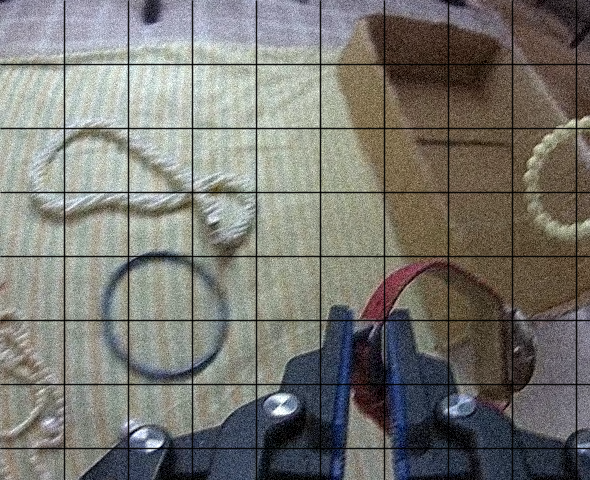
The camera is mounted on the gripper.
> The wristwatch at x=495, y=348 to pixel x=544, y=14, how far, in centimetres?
Around 202.1 cm.
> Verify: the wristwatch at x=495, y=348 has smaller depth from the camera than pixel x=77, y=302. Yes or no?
Yes.
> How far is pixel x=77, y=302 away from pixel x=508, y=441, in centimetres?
Around 21.6 cm.
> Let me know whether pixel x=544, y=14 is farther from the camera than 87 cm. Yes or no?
Yes.
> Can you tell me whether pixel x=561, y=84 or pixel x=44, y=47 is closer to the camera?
Pixel x=44, y=47.
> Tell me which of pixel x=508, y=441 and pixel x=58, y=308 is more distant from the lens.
Pixel x=58, y=308.
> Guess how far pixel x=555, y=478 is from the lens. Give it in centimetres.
Around 5.8 cm.
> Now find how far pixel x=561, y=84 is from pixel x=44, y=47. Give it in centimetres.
Around 148.1 cm.
